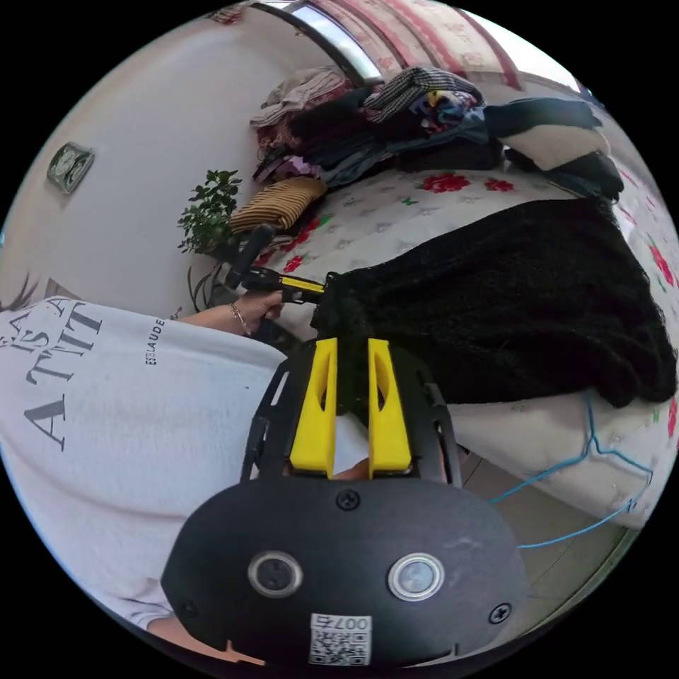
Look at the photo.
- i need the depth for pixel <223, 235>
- About 75.4cm
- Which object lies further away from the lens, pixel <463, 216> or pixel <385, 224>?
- Pixel <385, 224>
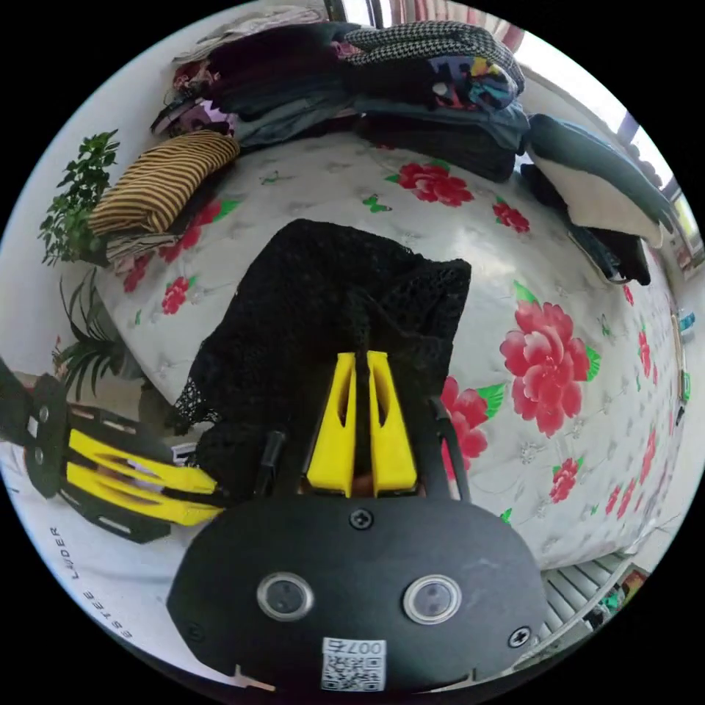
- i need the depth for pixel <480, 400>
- About 25.6cm
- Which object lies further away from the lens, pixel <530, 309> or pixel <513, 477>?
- Pixel <530, 309>
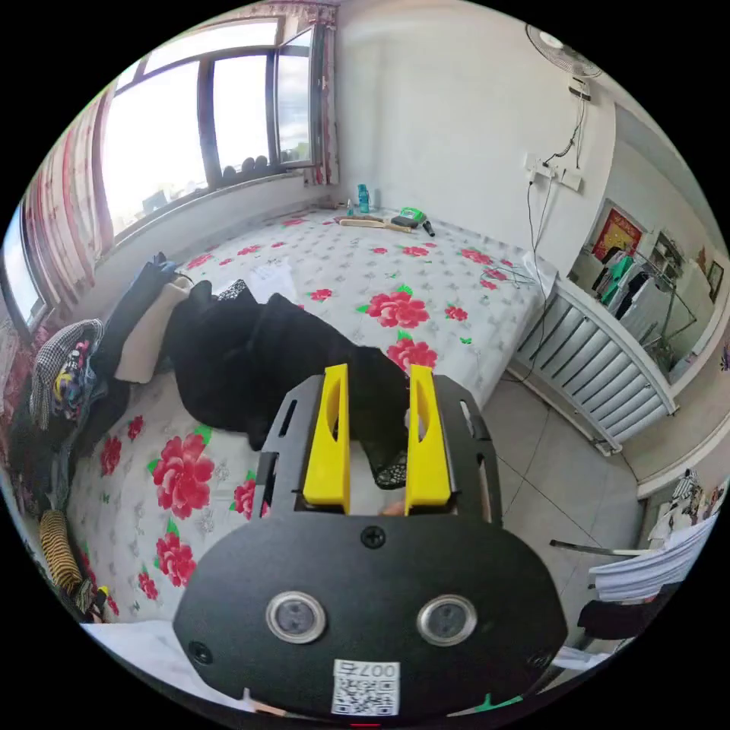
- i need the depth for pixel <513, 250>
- About 106.9cm
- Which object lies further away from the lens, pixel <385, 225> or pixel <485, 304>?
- Pixel <385, 225>
